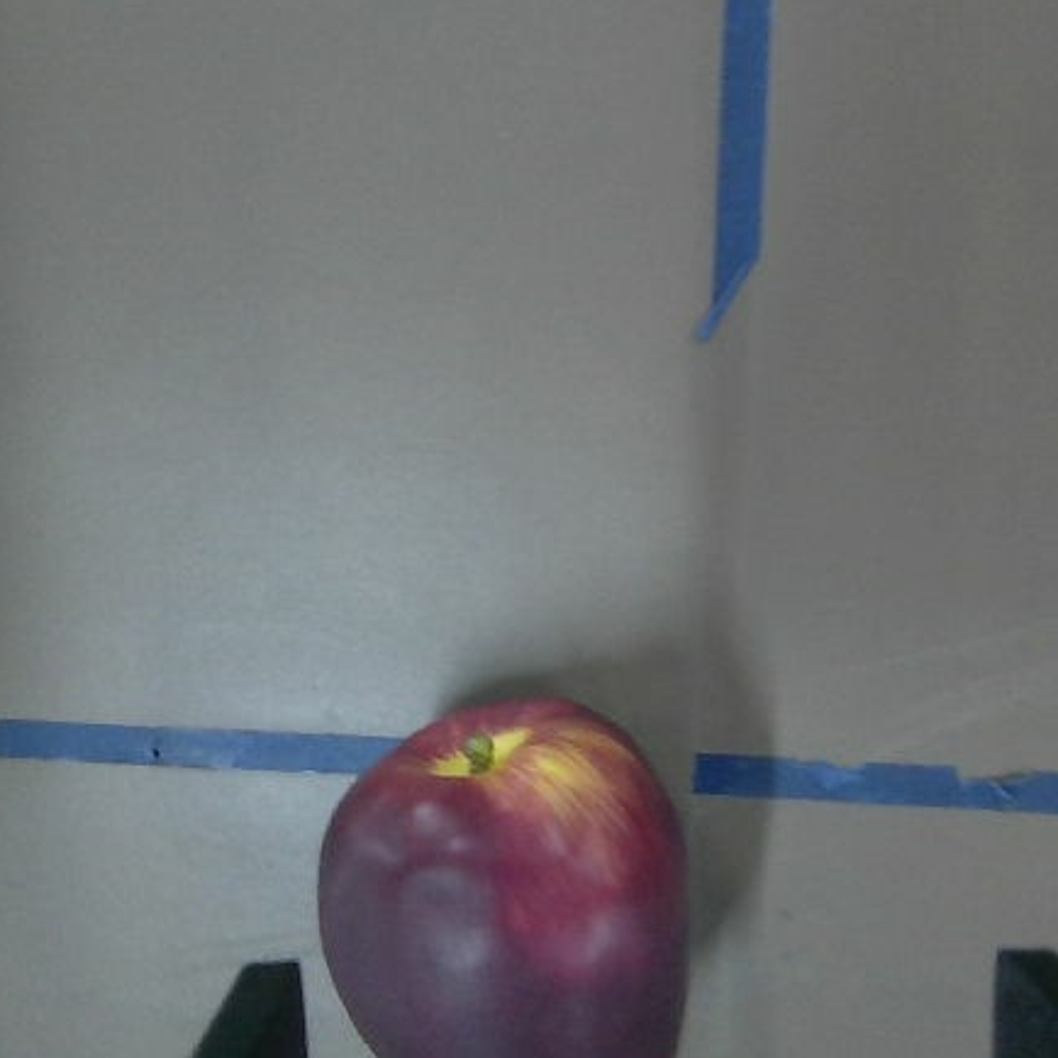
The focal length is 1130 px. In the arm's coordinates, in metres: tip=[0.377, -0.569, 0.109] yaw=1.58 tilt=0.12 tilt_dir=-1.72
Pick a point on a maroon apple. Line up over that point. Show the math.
Maroon apple: at (500, 864)
Where the gripper would land: (656, 845)
Error right in the picture ≈ -0.029 m
Error up in the picture ≈ -0.002 m
Picture right, in the arm's axes = (cos(yaw), sin(yaw)) = (cos(1.58), sin(1.58)) = (-0.009, 1.000)
Picture up, in the arm's axes = (-sin(yaw), cos(yaw)) = (-1.000, -0.009)
Move = error right * picture right + error up * picture up = -0.029 * (-0.009, 1.000) + (-0.002) * (-1.000, -0.009) = (0.002, -0.029) m
New position = tip + move = (0.377, -0.569) + (0.002, -0.029) = (0.379, -0.598) m
Distance to move = sqrt(0.002^2 + (-0.029)^2) = 0.029 m
Lined up already (within 0.02 m)? 0.029 >= 0.02, so no
